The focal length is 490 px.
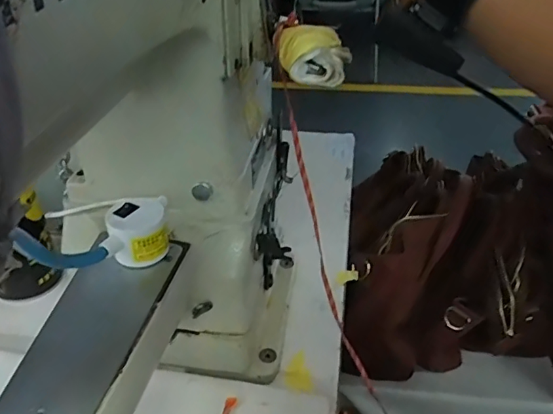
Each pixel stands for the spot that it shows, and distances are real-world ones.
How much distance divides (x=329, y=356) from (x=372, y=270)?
0.432 feet

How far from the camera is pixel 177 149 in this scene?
0.329 meters

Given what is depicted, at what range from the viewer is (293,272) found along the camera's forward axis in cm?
53.0

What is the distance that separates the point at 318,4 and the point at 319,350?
2393 millimetres

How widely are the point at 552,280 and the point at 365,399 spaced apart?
10.92 inches

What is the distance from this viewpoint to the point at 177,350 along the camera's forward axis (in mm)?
415

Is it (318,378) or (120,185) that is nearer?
(120,185)

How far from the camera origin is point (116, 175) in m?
0.346

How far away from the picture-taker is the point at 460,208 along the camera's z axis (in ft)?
1.873

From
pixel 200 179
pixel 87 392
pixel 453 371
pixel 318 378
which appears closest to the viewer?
pixel 87 392

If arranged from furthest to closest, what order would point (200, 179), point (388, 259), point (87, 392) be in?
point (388, 259) → point (200, 179) → point (87, 392)

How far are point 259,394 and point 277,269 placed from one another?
0.157 metres

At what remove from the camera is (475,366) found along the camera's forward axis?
677 millimetres

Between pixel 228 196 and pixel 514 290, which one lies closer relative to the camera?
pixel 228 196

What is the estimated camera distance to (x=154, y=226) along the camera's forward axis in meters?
0.310

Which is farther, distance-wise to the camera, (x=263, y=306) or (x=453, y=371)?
(x=453, y=371)

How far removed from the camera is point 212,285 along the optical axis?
0.365m

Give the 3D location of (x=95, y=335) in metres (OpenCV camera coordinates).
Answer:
(-0.100, 0.071, 0.274)

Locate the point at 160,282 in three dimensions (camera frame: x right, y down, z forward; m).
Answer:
(-0.072, 0.047, 0.308)

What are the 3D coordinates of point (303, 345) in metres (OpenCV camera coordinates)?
(0.025, 0.128, 0.457)

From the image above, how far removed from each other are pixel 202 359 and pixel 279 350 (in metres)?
0.075

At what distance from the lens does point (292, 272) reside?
530mm

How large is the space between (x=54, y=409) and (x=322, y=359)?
0.862 ft
